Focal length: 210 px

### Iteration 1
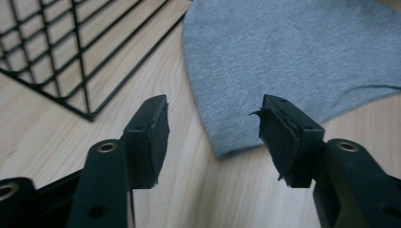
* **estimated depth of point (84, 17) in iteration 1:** 9.3in
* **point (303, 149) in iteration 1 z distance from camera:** 2.9in

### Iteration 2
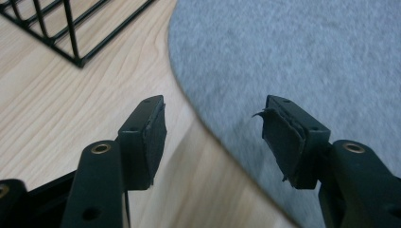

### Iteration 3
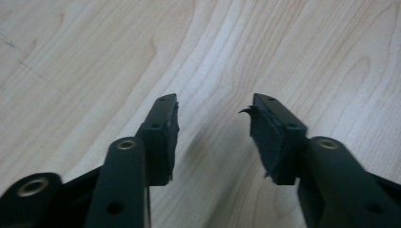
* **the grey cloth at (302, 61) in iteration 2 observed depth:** 5.8in
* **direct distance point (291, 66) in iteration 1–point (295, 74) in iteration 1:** 0.4in
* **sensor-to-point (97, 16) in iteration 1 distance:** 9.3in
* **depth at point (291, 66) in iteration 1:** 7.6in
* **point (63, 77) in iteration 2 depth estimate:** 5.5in
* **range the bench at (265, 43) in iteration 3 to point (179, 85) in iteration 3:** 2.5in
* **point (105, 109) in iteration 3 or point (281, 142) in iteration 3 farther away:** point (105, 109) in iteration 3
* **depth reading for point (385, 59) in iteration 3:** 4.7in
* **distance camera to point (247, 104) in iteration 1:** 6.8in
